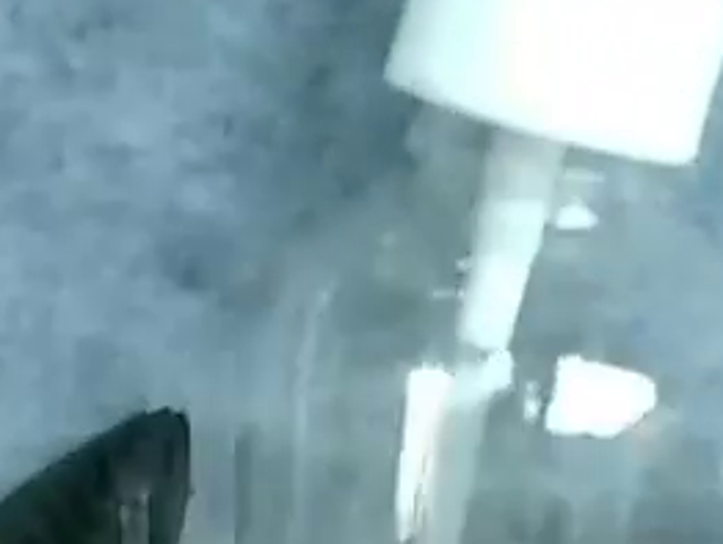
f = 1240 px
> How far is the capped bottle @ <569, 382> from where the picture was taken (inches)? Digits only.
4.6
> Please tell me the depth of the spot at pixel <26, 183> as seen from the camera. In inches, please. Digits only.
4.4
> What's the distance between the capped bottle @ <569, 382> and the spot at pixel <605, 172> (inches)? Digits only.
0.8
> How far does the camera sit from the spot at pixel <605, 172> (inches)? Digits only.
4.6
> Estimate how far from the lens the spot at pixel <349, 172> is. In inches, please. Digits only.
4.5
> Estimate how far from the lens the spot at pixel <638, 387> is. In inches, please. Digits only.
4.7
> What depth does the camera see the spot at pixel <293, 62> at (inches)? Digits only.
4.3
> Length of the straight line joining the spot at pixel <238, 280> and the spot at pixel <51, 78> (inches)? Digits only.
1.0
